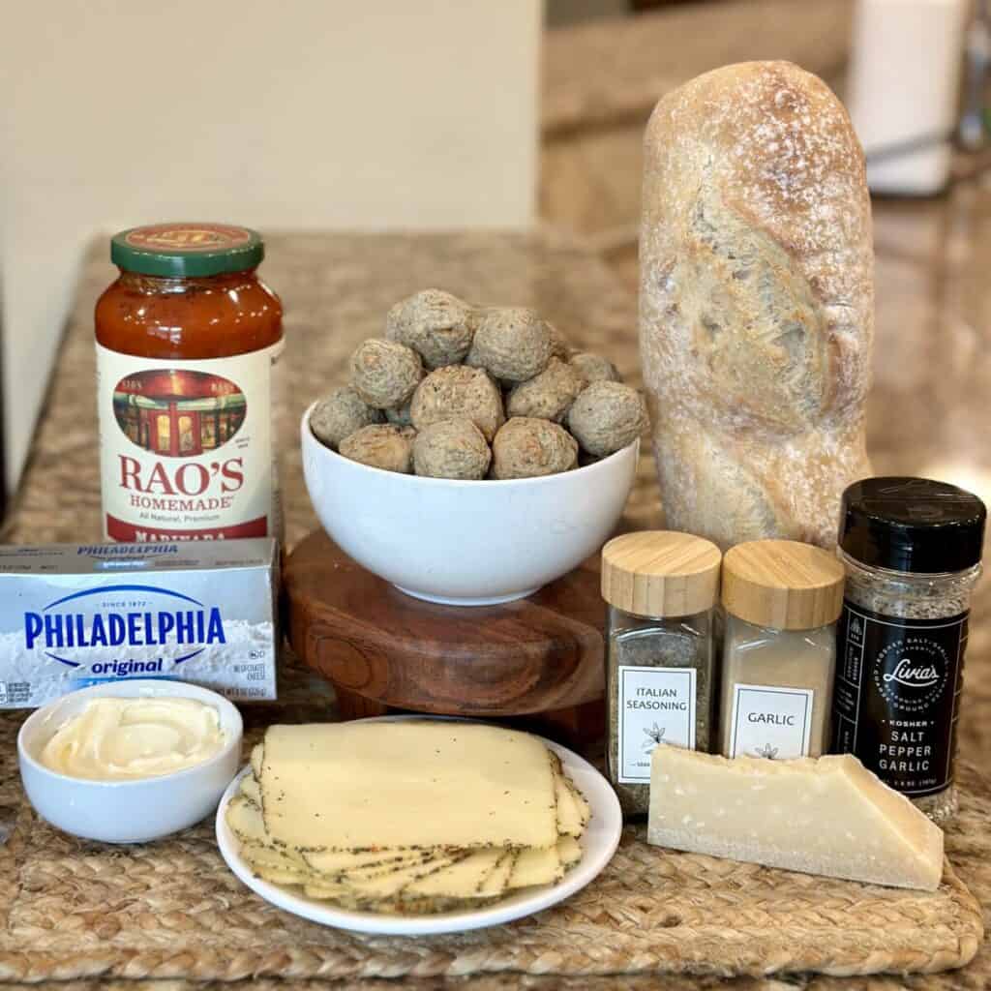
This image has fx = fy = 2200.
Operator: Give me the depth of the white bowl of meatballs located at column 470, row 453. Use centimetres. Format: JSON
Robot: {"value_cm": 96.2}
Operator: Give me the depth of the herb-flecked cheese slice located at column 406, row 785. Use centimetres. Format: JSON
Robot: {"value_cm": 93.2}
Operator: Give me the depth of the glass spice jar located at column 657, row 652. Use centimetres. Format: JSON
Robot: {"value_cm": 94.4}
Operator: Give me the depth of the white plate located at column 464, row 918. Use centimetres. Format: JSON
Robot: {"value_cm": 87.3}
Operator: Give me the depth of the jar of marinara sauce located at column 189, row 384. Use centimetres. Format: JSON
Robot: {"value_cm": 101.9}
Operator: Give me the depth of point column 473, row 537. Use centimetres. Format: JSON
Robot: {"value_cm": 97.8}
